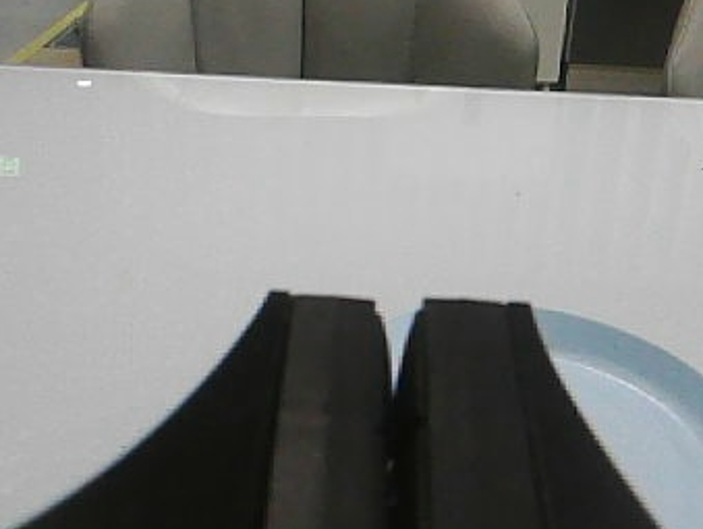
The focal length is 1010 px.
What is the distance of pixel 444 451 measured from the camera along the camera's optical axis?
88 mm

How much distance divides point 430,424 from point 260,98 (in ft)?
2.621

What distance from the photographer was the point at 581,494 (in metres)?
0.084

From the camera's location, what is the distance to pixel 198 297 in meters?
0.552

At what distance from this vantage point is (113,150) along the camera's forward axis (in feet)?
2.442

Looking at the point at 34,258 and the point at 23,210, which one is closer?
the point at 34,258

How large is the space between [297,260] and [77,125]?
28.8cm

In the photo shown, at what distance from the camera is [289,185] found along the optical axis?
697mm

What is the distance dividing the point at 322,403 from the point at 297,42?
43.49 inches

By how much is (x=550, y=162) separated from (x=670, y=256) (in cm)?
16.4

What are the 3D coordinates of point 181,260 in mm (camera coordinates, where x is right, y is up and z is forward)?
(-97, 3, 589)

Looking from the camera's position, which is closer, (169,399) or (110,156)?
(169,399)

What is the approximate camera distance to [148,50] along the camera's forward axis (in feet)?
3.458

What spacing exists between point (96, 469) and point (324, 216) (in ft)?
0.884

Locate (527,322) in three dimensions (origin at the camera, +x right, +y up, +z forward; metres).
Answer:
(0.019, -0.006, 0.109)

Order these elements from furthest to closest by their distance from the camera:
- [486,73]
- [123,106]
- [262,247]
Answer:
[486,73] → [123,106] → [262,247]

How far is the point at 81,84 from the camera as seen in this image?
34.82 inches

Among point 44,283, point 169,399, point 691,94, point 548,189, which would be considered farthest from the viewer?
point 691,94

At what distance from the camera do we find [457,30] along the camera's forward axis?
1.101 m

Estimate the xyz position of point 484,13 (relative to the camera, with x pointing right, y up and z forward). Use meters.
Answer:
(0.145, 0.273, 1.084)

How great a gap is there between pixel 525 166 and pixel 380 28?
1.488 feet

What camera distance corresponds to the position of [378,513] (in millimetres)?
83

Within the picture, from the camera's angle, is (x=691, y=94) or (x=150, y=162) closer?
(x=150, y=162)
